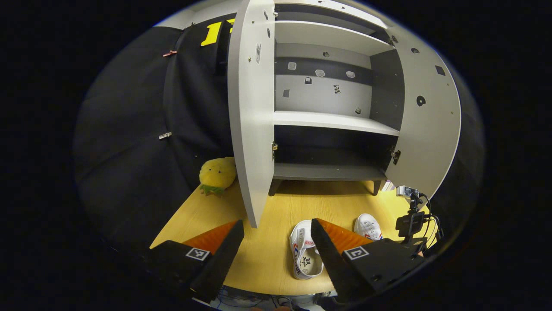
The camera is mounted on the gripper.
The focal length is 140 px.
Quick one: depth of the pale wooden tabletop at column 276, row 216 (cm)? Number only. 43.0
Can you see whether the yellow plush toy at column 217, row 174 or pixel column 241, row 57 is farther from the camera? yellow plush toy at column 217, row 174
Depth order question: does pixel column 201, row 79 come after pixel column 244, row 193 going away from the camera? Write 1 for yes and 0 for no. 1
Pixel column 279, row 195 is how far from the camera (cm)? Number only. 53.0
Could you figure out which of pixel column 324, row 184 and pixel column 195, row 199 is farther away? pixel column 324, row 184
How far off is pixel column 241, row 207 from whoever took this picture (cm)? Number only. 46.1
